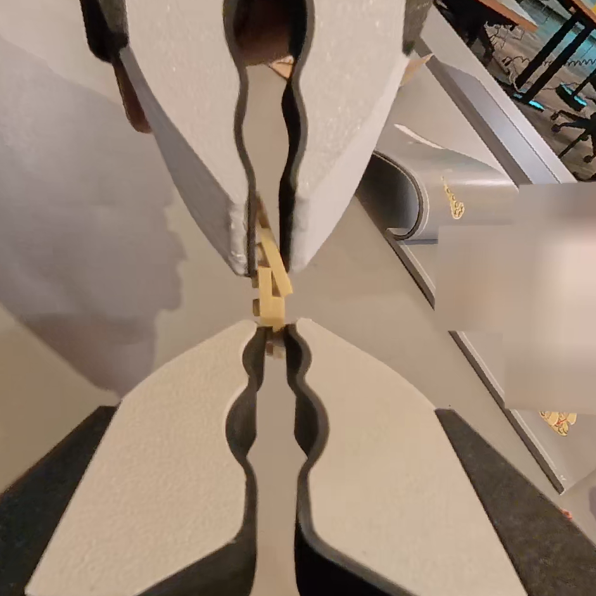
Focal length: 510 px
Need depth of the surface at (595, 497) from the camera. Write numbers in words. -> Two hundred ninety-six millimetres
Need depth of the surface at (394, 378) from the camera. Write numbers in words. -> One hundred four millimetres
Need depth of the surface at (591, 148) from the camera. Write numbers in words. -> Five thousand one hundred millimetres
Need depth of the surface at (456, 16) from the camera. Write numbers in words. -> Two thousand eight hundred forty-six millimetres
